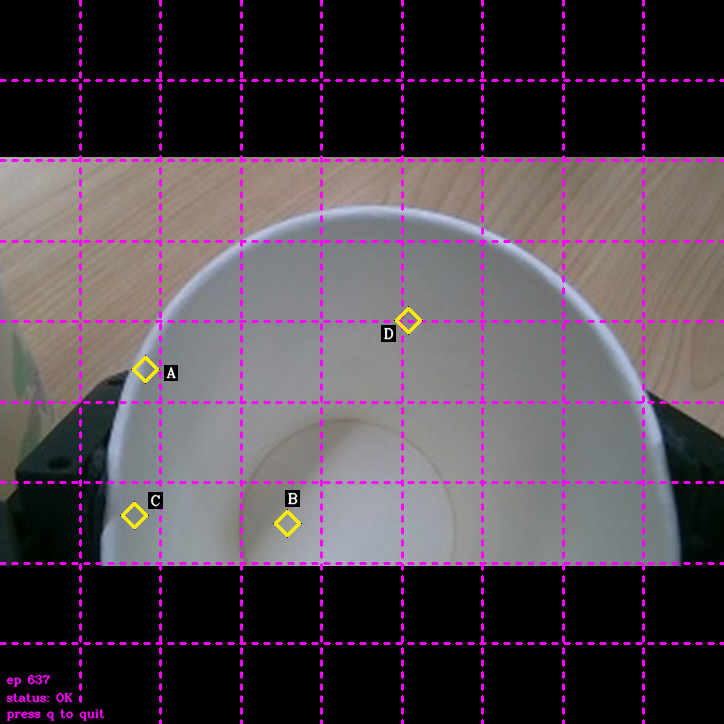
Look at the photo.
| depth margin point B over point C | 0.05 metres |
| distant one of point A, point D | point D |
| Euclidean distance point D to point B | 0.06 metres |
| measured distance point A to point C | 0.02 metres |
